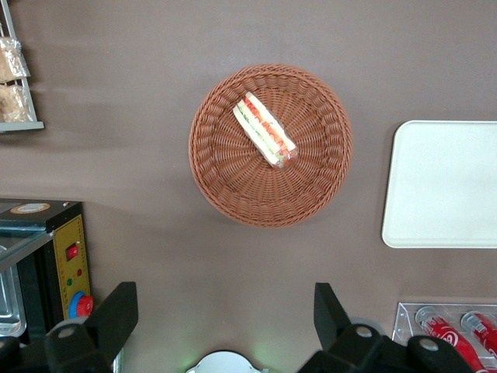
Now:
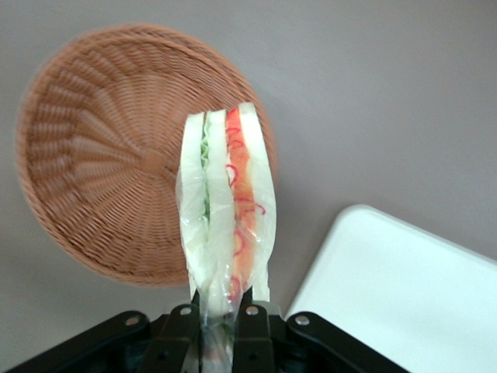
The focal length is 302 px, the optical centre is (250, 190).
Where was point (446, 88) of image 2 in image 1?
[433, 22]
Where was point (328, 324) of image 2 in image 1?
on the gripper
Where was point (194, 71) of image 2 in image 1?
[276, 82]
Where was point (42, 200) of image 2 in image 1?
[215, 197]
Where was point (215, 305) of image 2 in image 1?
moved
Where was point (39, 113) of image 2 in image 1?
[197, 145]
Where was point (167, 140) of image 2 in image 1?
hidden
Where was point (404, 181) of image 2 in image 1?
[428, 94]
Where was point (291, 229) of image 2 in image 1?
[365, 155]
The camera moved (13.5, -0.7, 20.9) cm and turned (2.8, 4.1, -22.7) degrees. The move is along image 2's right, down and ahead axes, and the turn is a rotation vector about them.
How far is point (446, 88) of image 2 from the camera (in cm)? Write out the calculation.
In image 1: (433, 22)
Lens distortion: small
Corrected for the turn = (433, 22) rotated by (-2.8, -4.1, 22.7) degrees = (446, 121)
Shift in y = 121 − 88 = 33 px
Pixels from centre = 121 − 190 = -69 px
Depth = (focal length × move down − pixels from centre × move ahead) / shift = (302 × (-0.7) − (-69) × 20.9) / 33 = (-211.4 − (-1442.1)) / 33 = 1230.7 / 33 = 37.3 cm
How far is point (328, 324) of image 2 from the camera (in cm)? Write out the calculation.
In image 1: it moves with the camera, so can't triangulate
Depth ≈ 10.8 cm
